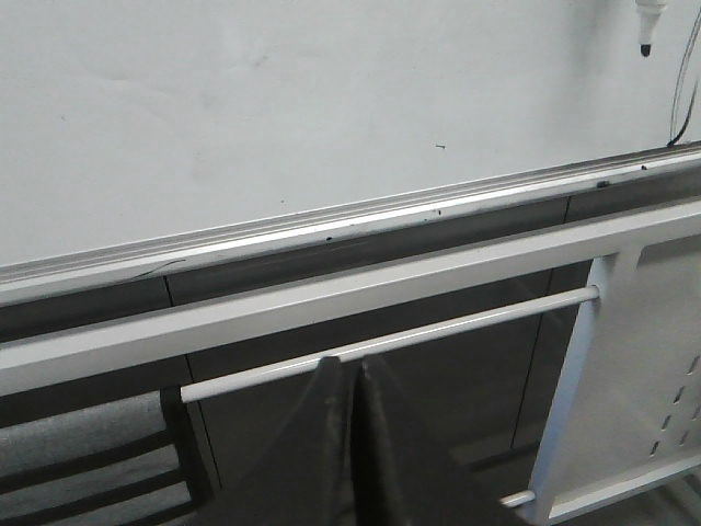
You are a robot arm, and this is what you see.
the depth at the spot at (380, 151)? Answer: 27.1 centimeters.
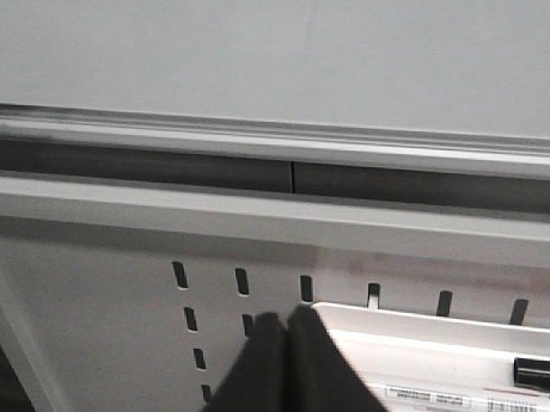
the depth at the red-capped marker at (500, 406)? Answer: 31.3 centimeters.
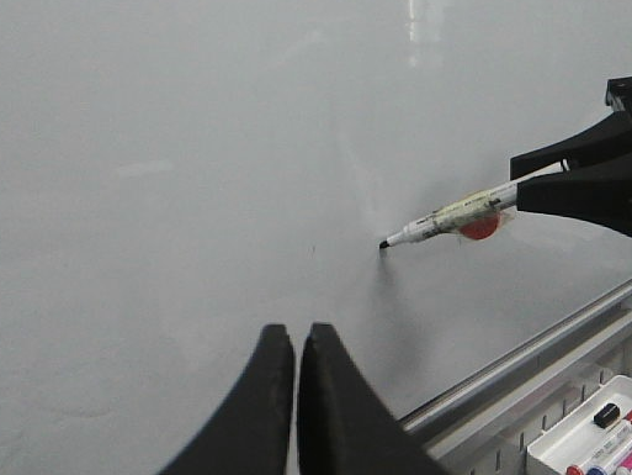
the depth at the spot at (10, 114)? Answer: 25.8 centimeters.
